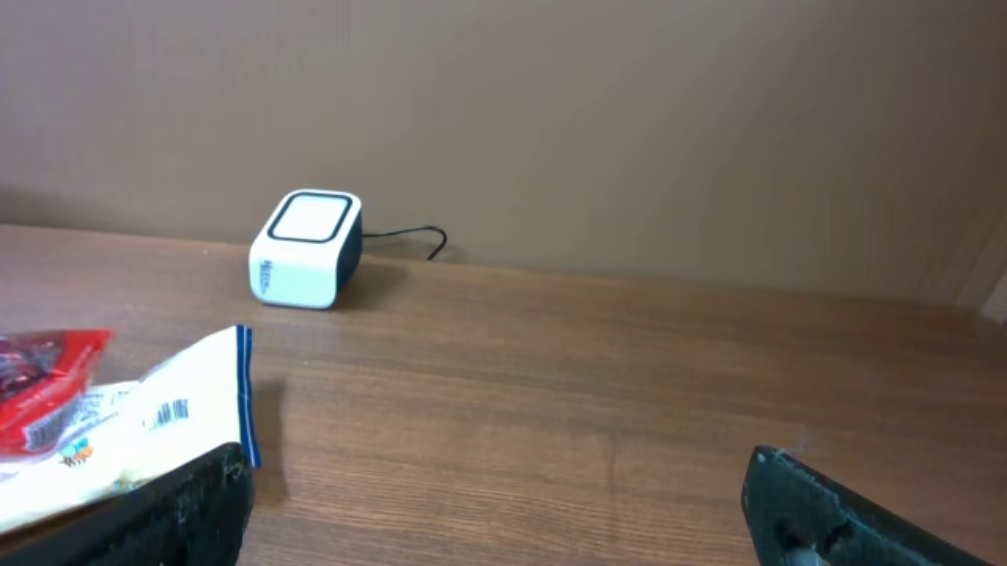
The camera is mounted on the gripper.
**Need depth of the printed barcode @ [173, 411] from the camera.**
Approximately 302 mm.

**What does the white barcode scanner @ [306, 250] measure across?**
107 mm or so.

